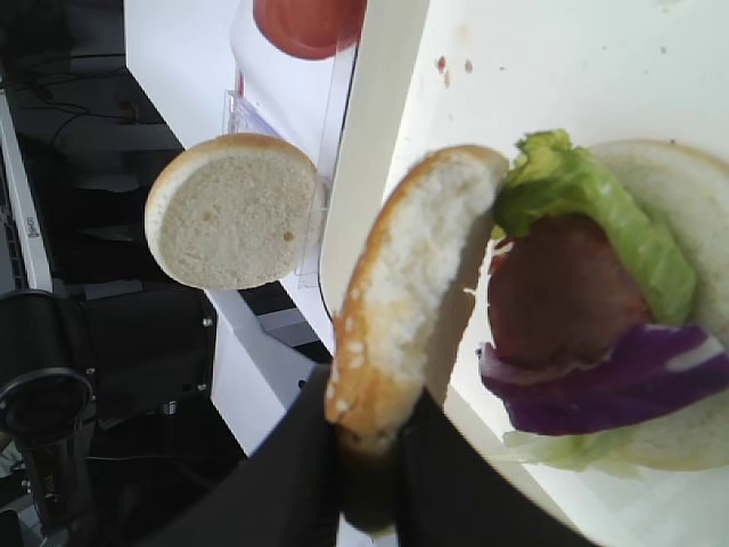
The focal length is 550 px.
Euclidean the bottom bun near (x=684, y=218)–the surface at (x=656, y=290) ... 22 millimeters
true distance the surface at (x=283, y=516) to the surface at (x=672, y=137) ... 140 millimeters
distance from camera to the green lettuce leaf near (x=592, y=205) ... 131 millimeters
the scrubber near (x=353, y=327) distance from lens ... no scrubber visible
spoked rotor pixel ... spoked rotor not found
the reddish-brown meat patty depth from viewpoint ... 159 millimeters
